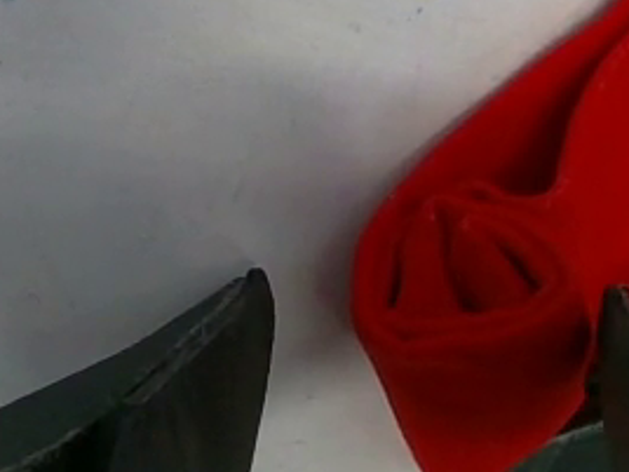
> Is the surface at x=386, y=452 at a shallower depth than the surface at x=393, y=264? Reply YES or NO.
NO
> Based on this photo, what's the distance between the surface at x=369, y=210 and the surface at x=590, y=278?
roughly 5.3 centimeters
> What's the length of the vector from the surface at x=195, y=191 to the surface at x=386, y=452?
roughly 7.8 centimeters
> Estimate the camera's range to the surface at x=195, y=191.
roughly 14.2 centimeters
